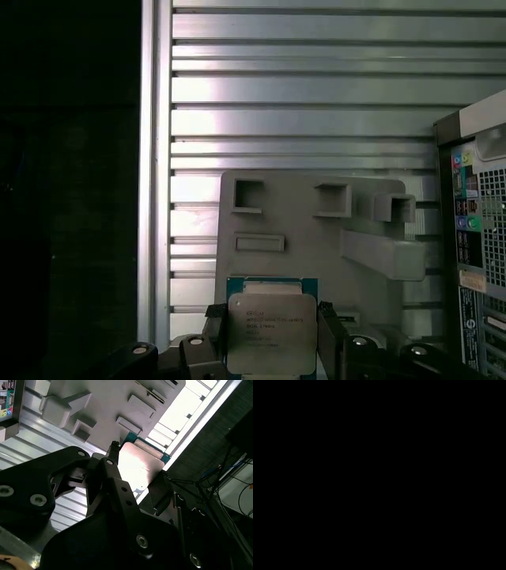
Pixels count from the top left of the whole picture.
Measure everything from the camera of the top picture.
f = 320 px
the cpu near [272, 332] distance from viewpoint = 147 millimeters
direct distance the grey fixture tray near [316, 237]–the slatted table near [261, 78] = 200 millimeters
the grey fixture tray near [316, 237] depth from viewpoint = 364 millimeters
the surface at [96, 133] to the surface at [307, 236] depth separation = 836 millimeters
